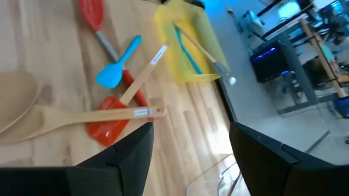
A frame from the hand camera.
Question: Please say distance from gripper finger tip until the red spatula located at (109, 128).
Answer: Measured from the fingertips, the red spatula located at (109, 128) is 0.265 m away.

